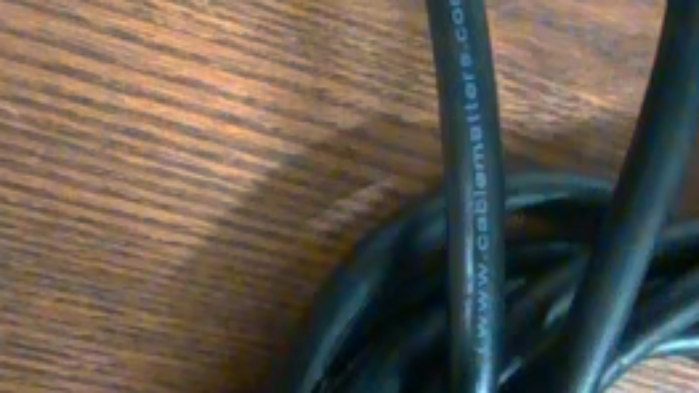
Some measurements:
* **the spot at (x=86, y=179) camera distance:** 4 in
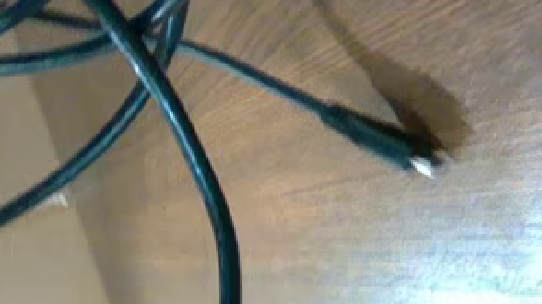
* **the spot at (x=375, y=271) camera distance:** 10 in
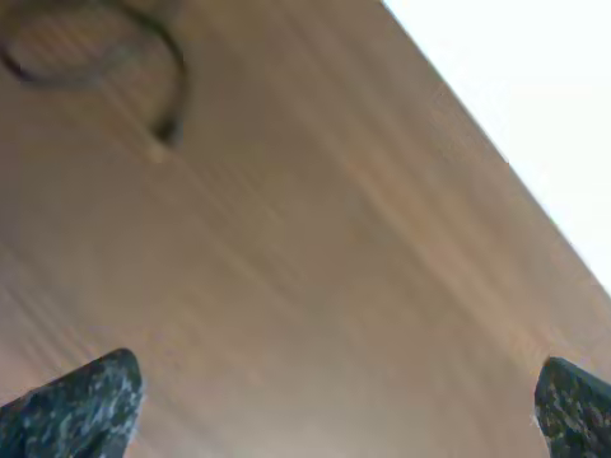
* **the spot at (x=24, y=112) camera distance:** 12 in
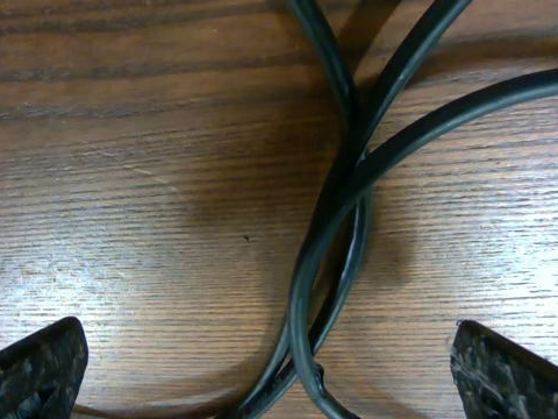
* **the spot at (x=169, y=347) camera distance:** 5 in
